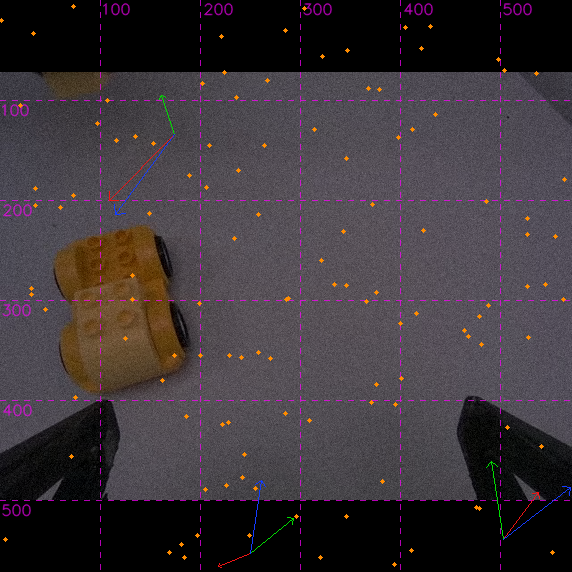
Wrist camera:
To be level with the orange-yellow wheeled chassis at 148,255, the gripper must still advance 11.7 cm.
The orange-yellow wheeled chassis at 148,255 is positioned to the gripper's left.
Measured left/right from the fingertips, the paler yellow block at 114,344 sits 8.4 cm to the left.
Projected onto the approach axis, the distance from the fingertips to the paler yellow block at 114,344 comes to 6.9 cm.
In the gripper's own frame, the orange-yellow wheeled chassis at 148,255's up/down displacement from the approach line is 0.4 cm up.
